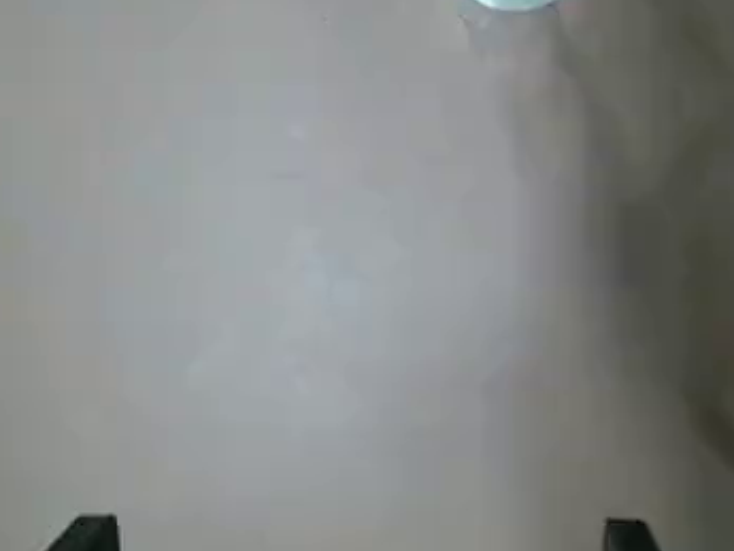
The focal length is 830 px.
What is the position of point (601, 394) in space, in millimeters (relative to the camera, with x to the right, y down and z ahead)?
(173, 88, 604)

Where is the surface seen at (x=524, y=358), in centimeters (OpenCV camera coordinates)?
(11.6, 6.1, 60.3)

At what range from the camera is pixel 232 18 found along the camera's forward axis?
55.9cm

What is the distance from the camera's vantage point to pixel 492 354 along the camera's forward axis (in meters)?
0.60

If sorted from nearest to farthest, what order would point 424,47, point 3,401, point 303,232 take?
point 424,47 → point 303,232 → point 3,401

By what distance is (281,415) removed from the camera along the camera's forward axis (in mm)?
633

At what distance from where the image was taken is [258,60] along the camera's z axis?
56.5 cm

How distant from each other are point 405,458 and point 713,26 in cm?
37.8

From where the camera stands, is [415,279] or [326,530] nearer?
[415,279]

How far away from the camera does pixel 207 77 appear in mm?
572

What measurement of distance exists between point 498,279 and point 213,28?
0.26m

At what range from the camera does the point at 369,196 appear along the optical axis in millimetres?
583

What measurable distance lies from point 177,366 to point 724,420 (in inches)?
16.15

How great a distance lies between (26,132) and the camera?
59.3 centimetres

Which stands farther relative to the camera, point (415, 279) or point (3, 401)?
point (3, 401)

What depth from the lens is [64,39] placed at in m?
0.57

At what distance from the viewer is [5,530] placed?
2.226 ft

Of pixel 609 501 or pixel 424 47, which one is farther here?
pixel 609 501

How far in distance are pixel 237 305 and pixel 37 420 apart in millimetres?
187

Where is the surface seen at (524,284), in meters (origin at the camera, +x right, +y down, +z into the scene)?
(0.113, 0.006, 0.589)

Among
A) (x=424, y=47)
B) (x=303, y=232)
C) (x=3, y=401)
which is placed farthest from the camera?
(x=3, y=401)

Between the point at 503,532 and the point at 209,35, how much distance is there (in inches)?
16.85

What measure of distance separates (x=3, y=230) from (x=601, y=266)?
17.08 inches
